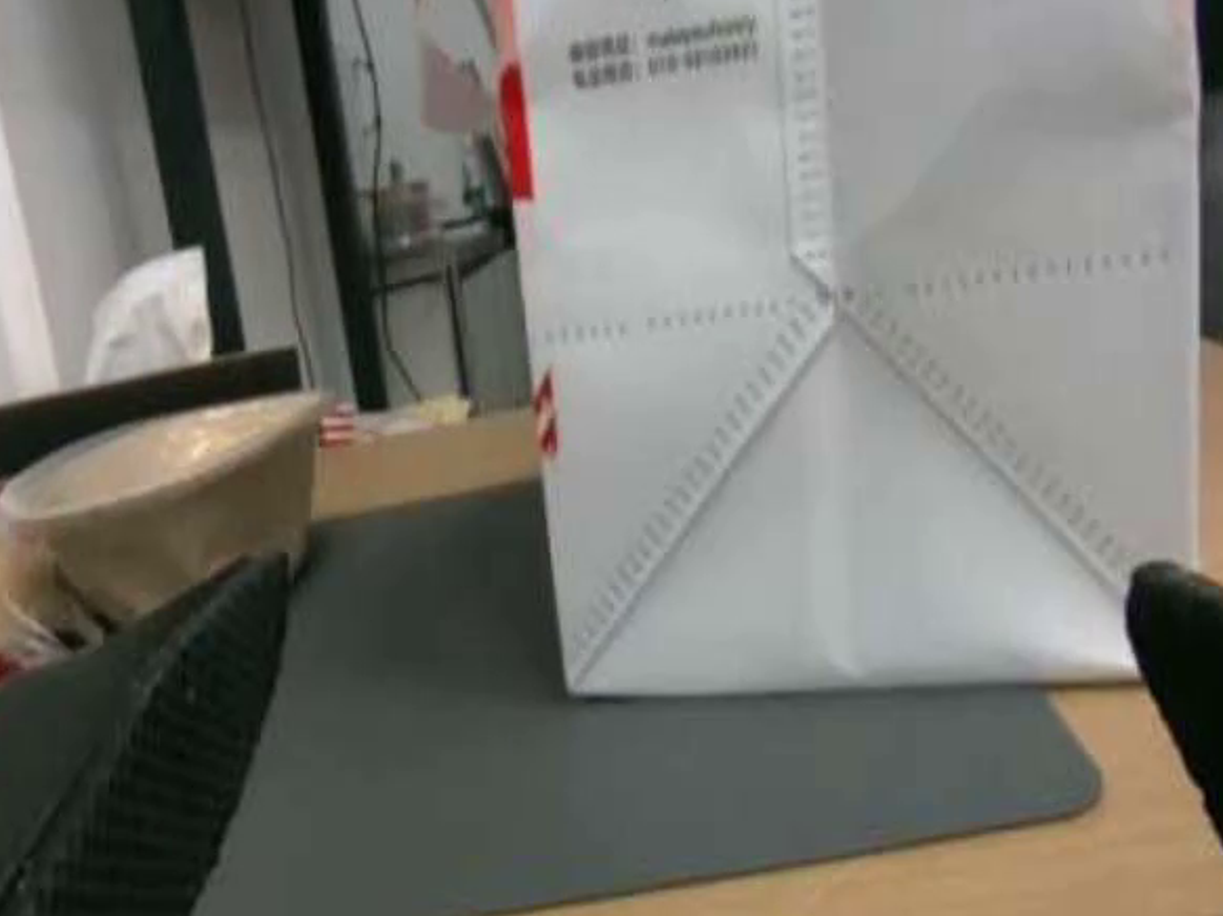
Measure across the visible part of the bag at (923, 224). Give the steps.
Real span ~ 18.9 cm
Opposite edges: (518, 240), (1198, 214)
Span in the image = sqrt((1198 - 518)**2 + (240 - 214)**2) = 680 px
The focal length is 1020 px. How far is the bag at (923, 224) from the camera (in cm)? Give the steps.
Distance from the camera = focal length * real span / span in the image = 1020 * 18.9 / 680 = 28.4 cm
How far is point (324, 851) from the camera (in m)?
0.282
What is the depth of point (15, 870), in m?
0.070
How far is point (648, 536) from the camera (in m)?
0.323
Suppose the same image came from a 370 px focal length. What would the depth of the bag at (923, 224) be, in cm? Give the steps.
Distance from the camera = focal length * real span / span in the image = 370 * 18.9 / 680 = 10.3 cm
